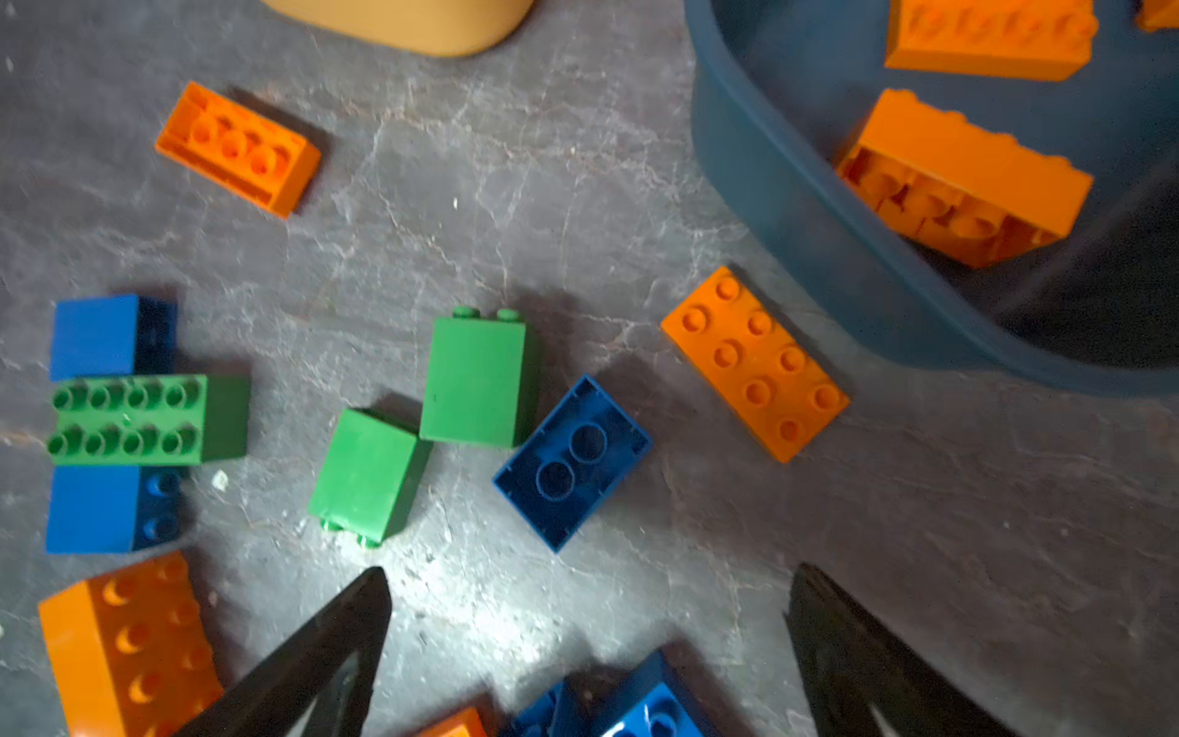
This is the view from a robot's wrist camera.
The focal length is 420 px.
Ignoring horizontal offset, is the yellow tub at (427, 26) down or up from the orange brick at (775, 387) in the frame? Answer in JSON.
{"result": "up"}
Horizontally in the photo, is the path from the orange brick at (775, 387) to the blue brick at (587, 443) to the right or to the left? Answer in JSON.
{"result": "left"}
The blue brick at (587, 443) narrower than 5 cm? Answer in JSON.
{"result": true}
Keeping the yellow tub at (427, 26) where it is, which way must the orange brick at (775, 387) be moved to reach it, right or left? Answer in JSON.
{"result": "left"}
